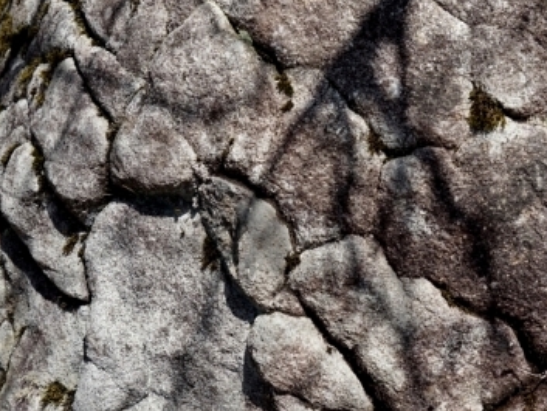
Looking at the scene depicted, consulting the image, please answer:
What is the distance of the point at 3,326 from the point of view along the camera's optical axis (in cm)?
219

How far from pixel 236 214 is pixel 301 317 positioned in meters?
0.25

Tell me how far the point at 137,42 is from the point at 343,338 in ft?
2.62

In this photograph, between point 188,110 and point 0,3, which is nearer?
point 188,110

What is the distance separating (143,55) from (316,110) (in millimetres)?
426

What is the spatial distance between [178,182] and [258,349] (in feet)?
1.30

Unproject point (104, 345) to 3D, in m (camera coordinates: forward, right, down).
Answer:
(2.01, -0.38, 0.32)

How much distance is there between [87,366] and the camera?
2025mm

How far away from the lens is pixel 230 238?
189 centimetres

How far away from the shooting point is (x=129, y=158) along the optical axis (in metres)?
1.96

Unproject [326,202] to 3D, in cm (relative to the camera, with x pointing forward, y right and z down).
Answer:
(184, 11, -1)

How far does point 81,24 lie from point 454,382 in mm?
1191

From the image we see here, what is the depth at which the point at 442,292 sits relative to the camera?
1822 millimetres

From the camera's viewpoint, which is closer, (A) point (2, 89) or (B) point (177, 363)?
(B) point (177, 363)

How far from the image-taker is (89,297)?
206 cm

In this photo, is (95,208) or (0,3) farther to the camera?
(0,3)

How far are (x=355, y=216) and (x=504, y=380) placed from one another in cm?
46

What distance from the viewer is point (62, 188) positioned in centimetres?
207

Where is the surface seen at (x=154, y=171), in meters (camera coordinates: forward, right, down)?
(1.94, -0.26, -0.07)

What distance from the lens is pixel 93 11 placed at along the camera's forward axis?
6.96 feet

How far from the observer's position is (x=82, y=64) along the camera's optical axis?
2.10 meters
